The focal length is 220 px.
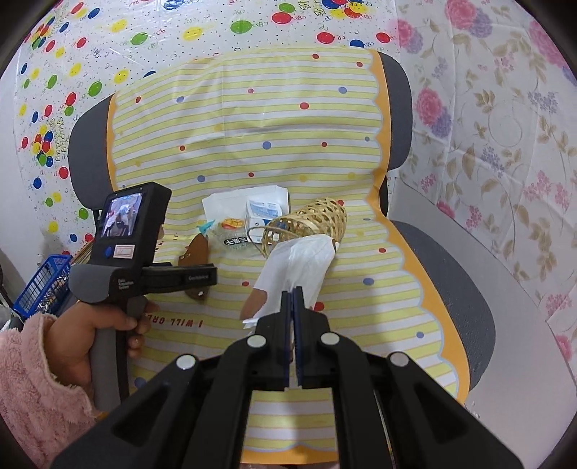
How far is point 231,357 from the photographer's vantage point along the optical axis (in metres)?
0.068

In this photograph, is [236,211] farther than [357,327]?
Yes

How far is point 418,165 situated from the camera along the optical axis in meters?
0.566

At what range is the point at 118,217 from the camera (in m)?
0.165

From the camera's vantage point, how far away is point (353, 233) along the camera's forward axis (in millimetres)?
376

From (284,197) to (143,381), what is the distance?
372 millimetres

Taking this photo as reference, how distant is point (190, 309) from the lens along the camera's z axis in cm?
24.5

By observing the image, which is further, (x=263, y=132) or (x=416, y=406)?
(x=263, y=132)

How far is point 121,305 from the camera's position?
0.448 feet

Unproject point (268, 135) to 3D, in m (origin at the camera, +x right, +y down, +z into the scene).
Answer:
(-0.033, -0.187, 0.351)

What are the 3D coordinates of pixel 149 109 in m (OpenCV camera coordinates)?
(-0.267, -0.259, 0.309)

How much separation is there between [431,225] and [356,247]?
0.403 m

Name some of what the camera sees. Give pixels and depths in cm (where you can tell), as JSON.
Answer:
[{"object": "blue crate", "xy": [43, 285]}, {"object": "grey chair", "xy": [451, 274], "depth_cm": 25.5}, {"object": "white bag", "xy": [299, 260]}, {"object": "tipped woven basket", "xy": [310, 224]}]

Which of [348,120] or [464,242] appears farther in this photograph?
[464,242]

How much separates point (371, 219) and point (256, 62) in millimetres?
372

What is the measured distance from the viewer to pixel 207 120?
0.327m

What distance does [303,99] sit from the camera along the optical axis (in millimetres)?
327

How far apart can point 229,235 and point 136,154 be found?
26.3 cm
